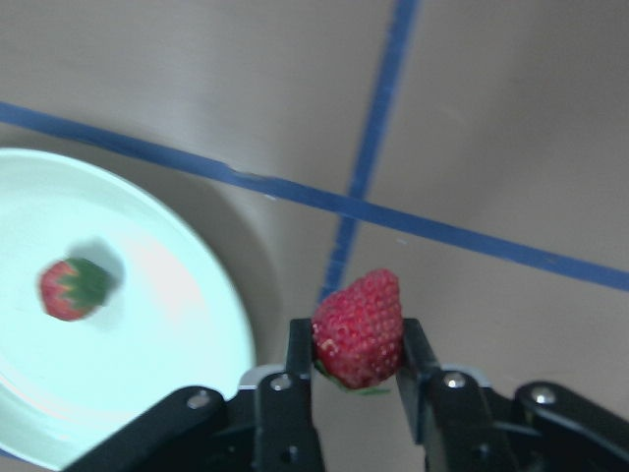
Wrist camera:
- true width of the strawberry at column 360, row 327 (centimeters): 2.7
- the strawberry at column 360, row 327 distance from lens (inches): 5.2
